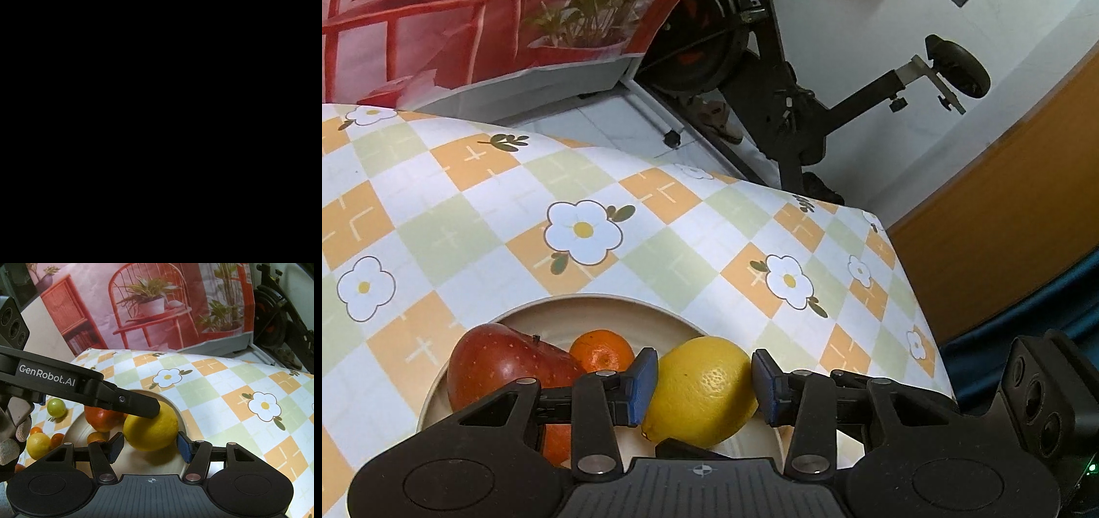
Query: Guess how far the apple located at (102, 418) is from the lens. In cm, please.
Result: 18.6
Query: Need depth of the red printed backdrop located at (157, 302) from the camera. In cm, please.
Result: 64.9
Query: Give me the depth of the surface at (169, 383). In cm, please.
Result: 26.2
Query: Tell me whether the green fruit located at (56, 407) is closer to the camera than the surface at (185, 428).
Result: Nope.
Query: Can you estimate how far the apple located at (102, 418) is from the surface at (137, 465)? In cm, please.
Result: 7.6
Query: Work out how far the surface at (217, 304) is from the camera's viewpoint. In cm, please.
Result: 67.4
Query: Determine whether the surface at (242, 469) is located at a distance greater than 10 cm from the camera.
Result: Nope.
